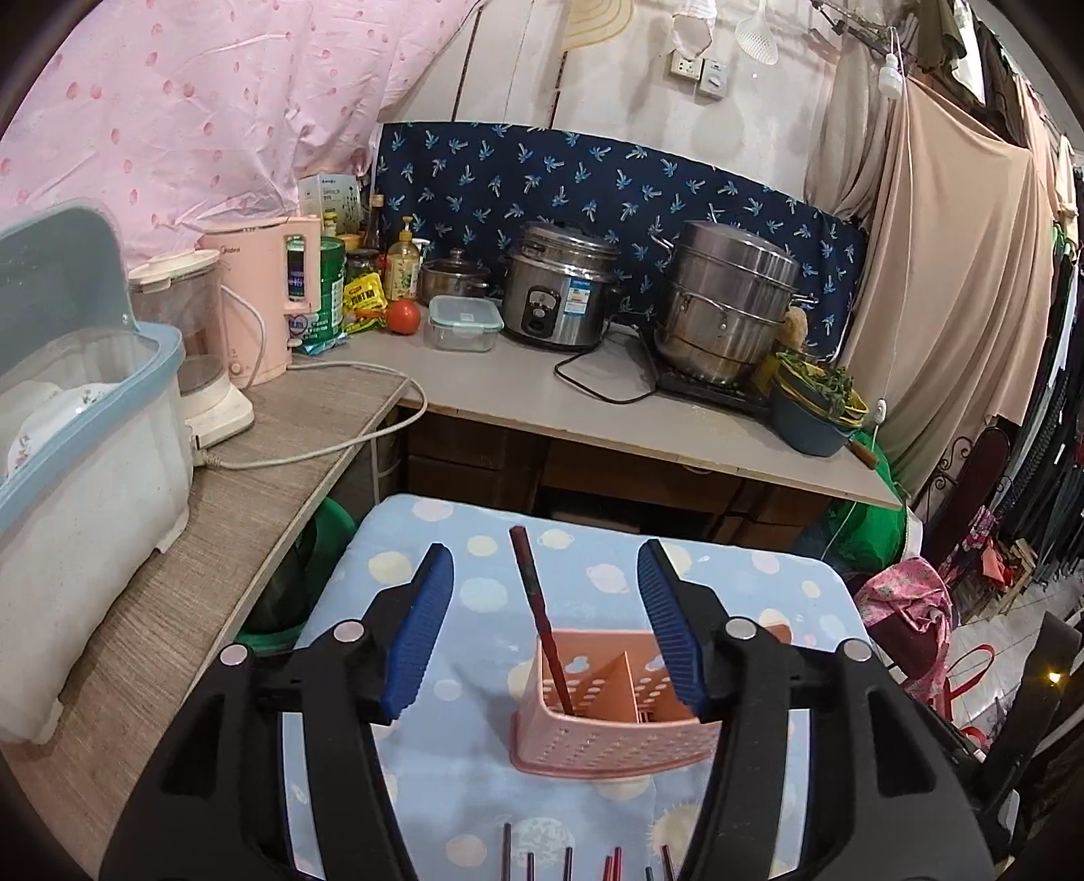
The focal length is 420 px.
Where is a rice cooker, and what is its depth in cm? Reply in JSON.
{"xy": [562, 280], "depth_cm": 81.7}
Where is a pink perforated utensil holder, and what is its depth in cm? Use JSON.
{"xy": [630, 726], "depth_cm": 18.3}
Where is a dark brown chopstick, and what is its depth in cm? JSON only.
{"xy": [559, 671], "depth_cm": 23.0}
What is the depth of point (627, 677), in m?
0.243
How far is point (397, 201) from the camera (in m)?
1.010
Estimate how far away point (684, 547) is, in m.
0.514
